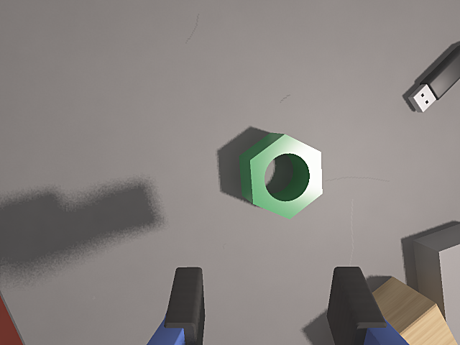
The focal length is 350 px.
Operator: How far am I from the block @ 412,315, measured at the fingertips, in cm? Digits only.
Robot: 13.1
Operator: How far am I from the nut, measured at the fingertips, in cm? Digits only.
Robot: 8.8
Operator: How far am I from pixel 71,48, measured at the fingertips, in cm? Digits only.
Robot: 13.9
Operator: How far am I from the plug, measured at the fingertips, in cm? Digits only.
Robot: 17.2
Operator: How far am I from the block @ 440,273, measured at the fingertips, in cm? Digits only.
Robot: 15.5
